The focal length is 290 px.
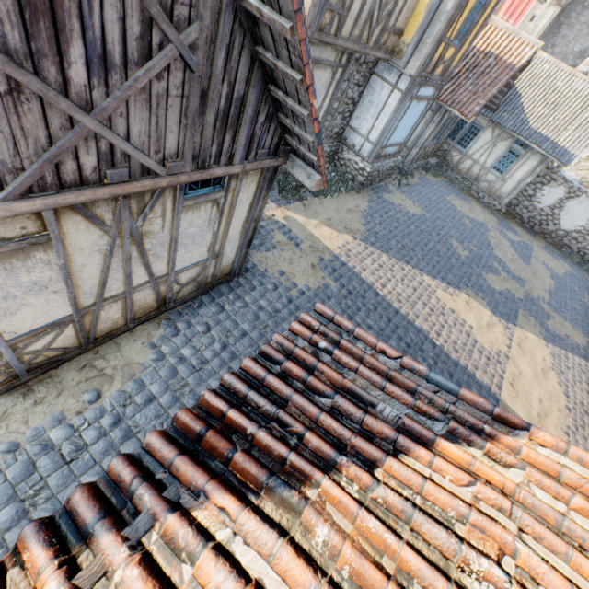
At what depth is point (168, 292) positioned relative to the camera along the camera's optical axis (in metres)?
5.16

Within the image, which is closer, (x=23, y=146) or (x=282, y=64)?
(x=23, y=146)

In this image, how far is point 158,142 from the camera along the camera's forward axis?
2777mm

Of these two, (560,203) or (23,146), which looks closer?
(23,146)

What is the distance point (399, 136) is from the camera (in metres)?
11.9

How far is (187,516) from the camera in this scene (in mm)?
1419

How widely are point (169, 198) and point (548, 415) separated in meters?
10.3

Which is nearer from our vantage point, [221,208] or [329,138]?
[221,208]

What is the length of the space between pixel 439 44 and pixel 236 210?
909 cm

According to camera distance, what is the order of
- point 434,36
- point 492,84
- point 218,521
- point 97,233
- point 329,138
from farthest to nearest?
point 492,84, point 329,138, point 434,36, point 97,233, point 218,521

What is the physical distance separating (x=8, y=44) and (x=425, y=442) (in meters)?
3.41

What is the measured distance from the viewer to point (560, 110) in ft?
48.7

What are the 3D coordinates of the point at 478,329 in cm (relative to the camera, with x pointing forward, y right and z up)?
(912, 569, -107)

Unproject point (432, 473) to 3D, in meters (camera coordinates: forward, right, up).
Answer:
(1.70, 0.79, -1.03)

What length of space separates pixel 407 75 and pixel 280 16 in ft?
31.8

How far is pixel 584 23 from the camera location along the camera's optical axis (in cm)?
3469

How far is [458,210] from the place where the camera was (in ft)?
49.6

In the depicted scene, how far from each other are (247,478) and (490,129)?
20799 millimetres

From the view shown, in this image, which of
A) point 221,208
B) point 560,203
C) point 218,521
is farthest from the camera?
point 560,203

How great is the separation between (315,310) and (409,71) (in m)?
10.1

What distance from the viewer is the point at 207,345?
5.48 metres

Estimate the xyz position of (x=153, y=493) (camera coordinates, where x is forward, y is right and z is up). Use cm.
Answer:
(146, -70, -99)

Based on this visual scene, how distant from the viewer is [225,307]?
614cm
